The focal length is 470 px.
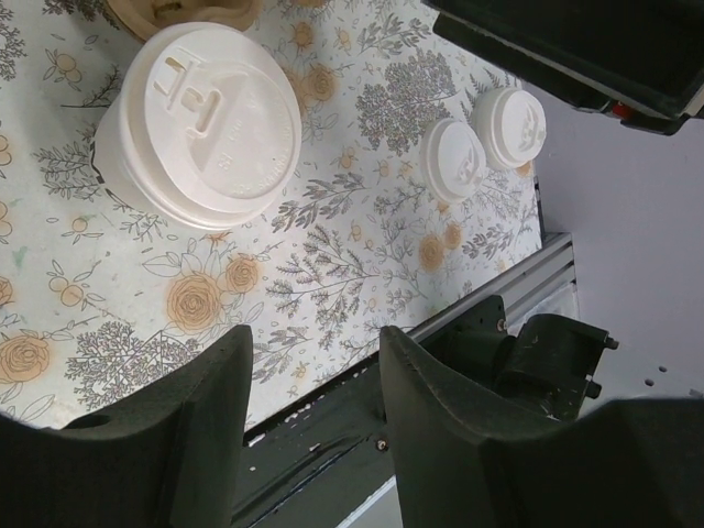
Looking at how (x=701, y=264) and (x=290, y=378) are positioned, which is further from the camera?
(x=701, y=264)

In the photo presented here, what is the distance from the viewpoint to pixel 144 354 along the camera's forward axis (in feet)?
0.983

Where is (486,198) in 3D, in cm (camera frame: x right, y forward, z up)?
(15.7, 56.5, 7.7)

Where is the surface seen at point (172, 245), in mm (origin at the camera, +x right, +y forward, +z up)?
(-121, 310, 12)

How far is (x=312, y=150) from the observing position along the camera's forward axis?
389 mm

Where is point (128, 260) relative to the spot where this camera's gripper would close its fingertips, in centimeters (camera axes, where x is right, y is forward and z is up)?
(-13.1, 14.2, 2.3)

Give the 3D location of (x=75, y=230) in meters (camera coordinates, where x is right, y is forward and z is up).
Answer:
(-0.164, 0.270, 0.020)

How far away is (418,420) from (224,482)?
4.8 centimetres

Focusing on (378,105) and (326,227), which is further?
(378,105)

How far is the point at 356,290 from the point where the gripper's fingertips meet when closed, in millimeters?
279

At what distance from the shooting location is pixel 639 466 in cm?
3.5

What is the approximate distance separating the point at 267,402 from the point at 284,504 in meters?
0.088

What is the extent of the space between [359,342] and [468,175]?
8.56 inches

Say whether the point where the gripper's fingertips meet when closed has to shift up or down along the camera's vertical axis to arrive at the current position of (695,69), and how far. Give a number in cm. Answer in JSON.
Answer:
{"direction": "up", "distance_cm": 7.2}

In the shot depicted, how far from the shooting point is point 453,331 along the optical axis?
0.505 m

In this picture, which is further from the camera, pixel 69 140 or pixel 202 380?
pixel 69 140

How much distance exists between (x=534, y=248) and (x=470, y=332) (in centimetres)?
21.0

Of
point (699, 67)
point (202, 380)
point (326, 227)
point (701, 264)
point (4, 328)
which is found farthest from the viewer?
point (701, 264)

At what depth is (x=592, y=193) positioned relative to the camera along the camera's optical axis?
2.229 feet

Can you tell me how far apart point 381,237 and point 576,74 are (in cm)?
30.8

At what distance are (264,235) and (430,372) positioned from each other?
275mm

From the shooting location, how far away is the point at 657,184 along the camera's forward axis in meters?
0.623

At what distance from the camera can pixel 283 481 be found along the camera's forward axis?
376mm

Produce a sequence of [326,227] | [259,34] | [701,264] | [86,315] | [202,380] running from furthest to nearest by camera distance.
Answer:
[701,264]
[326,227]
[259,34]
[86,315]
[202,380]

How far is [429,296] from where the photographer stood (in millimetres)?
498

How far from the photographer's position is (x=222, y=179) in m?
0.204

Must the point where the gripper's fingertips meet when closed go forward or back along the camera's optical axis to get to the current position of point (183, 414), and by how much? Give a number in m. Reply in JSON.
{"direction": "back", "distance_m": 0.072}
